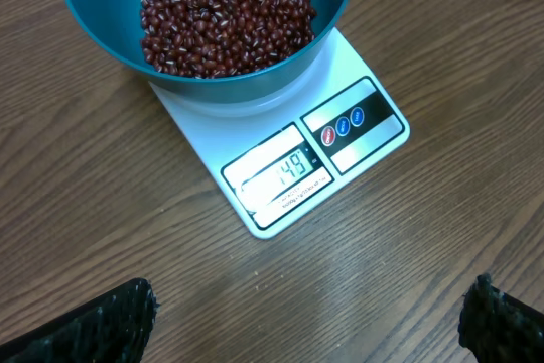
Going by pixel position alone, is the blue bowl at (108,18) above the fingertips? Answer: Yes
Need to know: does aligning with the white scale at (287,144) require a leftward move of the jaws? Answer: Yes
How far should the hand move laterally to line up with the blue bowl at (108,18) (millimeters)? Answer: left by 130
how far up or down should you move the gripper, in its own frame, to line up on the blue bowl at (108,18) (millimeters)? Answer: up by 75
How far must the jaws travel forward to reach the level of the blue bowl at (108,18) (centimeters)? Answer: 15.8
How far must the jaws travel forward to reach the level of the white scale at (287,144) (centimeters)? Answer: 16.6
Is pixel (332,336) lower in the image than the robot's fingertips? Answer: Yes
